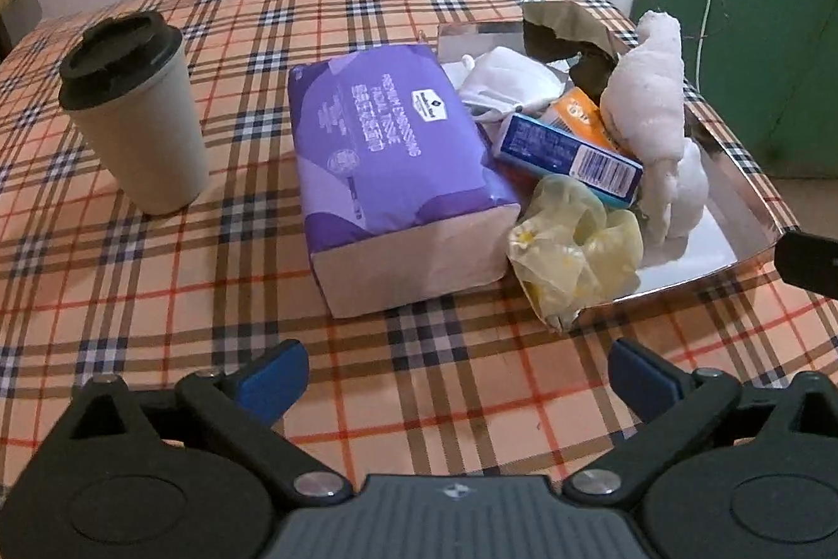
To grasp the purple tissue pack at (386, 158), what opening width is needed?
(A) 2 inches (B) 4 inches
B

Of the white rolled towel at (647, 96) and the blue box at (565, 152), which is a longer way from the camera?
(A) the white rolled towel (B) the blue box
A

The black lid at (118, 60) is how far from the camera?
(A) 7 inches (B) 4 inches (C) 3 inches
A

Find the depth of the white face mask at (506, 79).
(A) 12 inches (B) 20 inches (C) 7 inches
A

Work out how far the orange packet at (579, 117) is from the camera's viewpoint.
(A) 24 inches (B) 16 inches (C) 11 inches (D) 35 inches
C

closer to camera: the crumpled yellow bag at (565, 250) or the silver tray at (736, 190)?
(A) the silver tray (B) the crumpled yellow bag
B

